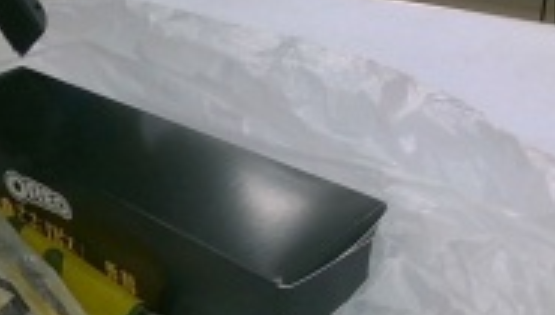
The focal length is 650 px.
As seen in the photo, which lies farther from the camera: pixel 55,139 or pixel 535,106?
Pixel 535,106.

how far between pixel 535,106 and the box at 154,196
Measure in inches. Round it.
10 inches.

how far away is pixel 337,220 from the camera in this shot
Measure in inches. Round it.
7 inches.

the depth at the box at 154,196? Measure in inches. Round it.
7 inches.

